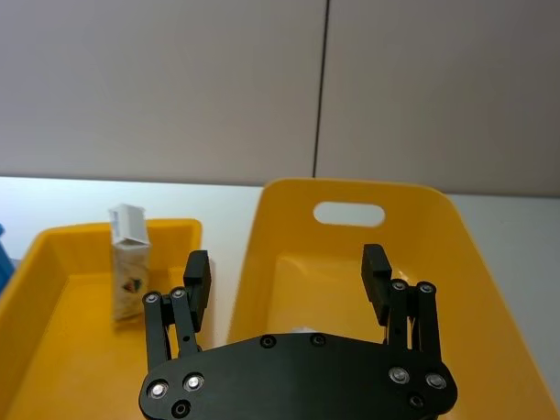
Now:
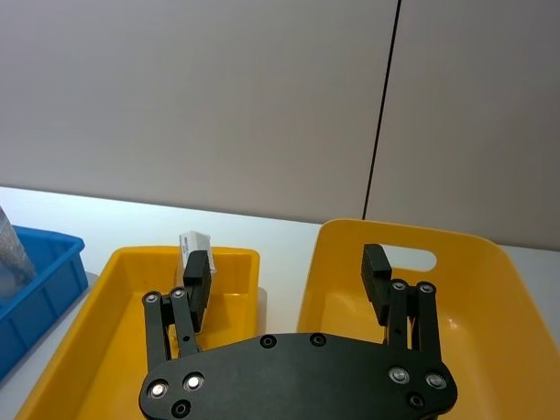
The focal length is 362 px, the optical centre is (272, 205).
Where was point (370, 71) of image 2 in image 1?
[308, 16]
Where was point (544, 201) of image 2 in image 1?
[488, 147]
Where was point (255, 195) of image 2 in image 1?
[198, 160]
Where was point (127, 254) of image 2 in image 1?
[55, 236]
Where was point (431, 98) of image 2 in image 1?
[374, 44]
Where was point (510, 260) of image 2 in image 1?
[455, 209]
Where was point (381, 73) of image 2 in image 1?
[320, 18]
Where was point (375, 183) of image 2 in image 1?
[322, 139]
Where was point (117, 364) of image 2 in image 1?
[53, 355]
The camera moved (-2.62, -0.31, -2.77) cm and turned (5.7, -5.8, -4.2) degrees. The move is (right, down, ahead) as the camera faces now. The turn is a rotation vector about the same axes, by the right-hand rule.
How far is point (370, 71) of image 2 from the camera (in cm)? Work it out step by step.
In image 1: (308, 16)
Lens distortion: small
Corrected for the turn = (308, 16) rotated by (-5.7, 5.8, 4.2) degrees = (355, 61)
Shift in x = 355 - 370 = -15 px
Pixels from centre = 355 - 272 = 83 px
Depth = (focal length × move right - pixels from centre × move ahead) / shift = (362 × (-2.62) - 83 × (-2.77)) / (-15) = (-948.44 - (-229.91)) / (-15) = -718.53 / (-15) = 47.9 cm
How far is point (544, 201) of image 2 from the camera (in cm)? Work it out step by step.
In image 1: (488, 147)
Lens distortion: small
Corrected for the turn = (488, 147) rotated by (-5.7, 5.8, 4.2) degrees = (541, 199)
Shift in x = 541 - 544 = -3 px, too small to triangulate
Depth by eye ≈ 53.4 cm
